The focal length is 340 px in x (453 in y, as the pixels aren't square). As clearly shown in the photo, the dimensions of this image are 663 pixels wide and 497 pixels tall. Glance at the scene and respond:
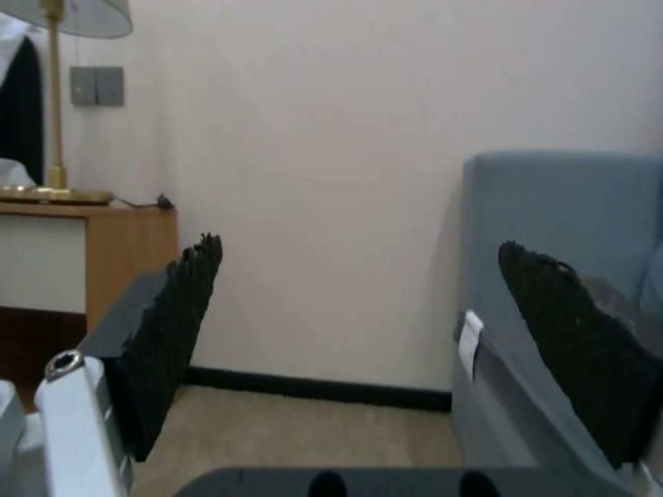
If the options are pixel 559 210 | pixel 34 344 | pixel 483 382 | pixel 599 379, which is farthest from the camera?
pixel 34 344

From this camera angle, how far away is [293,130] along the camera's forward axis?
1.023 m

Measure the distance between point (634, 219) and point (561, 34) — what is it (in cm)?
43.0

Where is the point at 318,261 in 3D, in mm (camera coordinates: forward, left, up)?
(1036, 45, -26)

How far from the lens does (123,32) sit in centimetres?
88.4

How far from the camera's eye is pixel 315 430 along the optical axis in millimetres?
923

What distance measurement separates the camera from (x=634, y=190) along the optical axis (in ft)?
2.522

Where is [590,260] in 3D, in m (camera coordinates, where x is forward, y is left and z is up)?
(0.777, -0.598, -0.019)

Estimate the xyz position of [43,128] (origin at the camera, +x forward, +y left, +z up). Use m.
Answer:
(1.091, 0.946, 0.298)

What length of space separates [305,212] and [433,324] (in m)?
0.461

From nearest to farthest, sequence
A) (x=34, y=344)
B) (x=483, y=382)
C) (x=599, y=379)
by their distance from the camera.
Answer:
(x=599, y=379), (x=483, y=382), (x=34, y=344)

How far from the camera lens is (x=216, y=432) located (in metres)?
0.890

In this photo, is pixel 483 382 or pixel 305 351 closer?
pixel 483 382

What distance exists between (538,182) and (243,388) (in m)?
0.947

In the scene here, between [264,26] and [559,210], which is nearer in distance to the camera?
[559,210]

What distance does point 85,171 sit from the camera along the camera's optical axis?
3.587ft

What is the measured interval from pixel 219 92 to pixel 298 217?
38.1 centimetres

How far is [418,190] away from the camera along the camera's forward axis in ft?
3.257

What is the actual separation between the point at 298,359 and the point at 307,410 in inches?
4.70

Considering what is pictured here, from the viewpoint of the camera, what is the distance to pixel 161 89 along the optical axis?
3.471ft

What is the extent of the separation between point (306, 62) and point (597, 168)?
78.8 centimetres

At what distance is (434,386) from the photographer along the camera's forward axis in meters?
1.024

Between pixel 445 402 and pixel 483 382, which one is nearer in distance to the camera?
pixel 483 382
